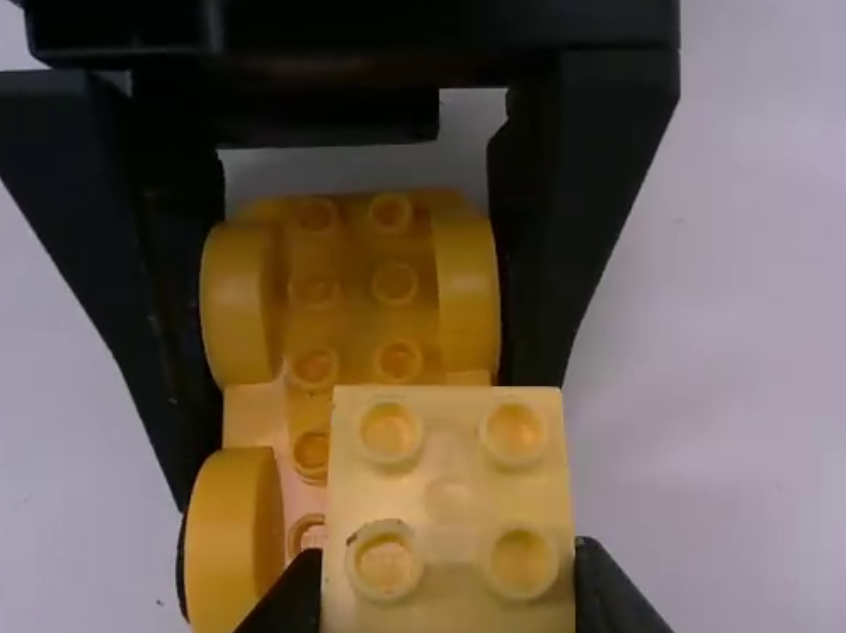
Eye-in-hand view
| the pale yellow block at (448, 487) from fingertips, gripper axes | 0.0 cm right; 1.6 cm up; 0.2 cm forward |
